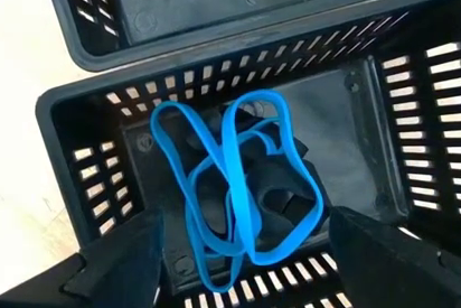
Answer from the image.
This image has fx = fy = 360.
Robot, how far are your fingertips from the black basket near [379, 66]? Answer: 11.3 cm
